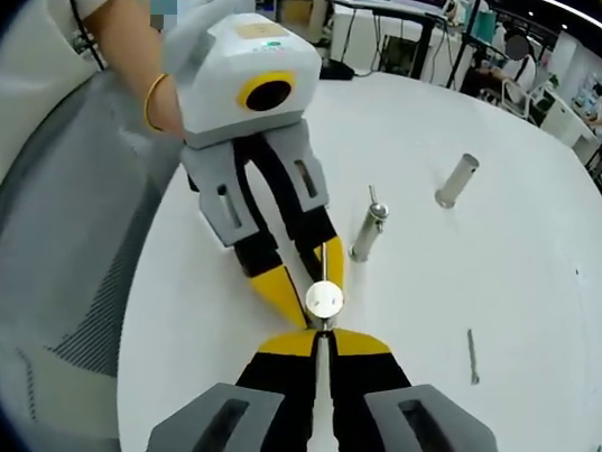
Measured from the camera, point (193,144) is 11.6 centimetres away.
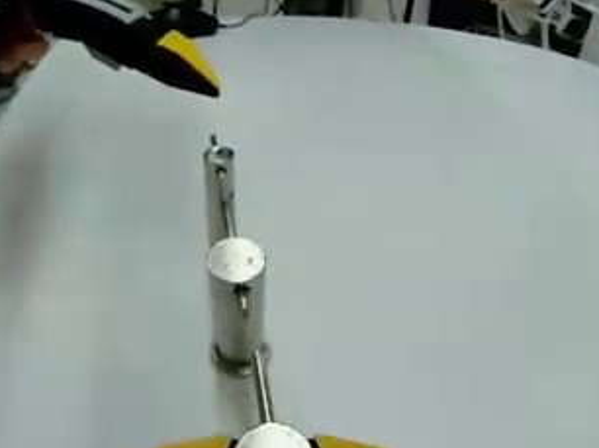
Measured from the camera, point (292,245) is 22.7 centimetres away.
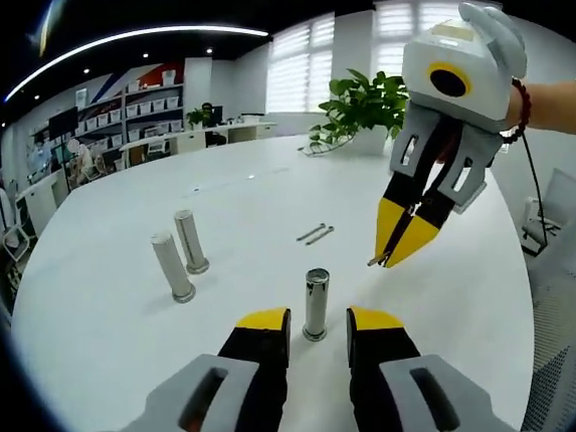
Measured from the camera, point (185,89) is 408.6 centimetres away.
